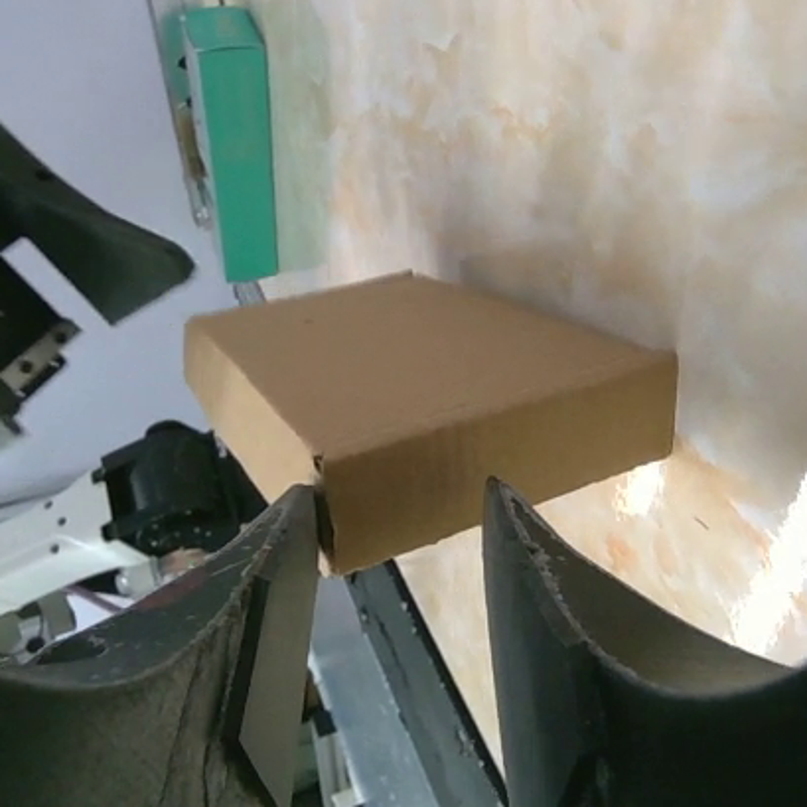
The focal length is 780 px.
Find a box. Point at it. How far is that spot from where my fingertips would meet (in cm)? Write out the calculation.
Where the fingertips would meet: pixel (402, 498), depth ≈ 14.9 cm
Box: pixel (393, 391), depth ≈ 16.7 cm
Ahead = object depth − fingertip depth = 16.7 − 14.9 = 1.8 cm
Right of the fingertips ≈ -0.2 cm
Down from the fingertips ≈ -2.0 cm
Distance = √(ahead² + right² + down²) = √(1.8² + (-0.2)² + (-2.0)²) = 2.7 cm
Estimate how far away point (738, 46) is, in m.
0.13
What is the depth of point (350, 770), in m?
0.90
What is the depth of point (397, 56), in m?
0.27
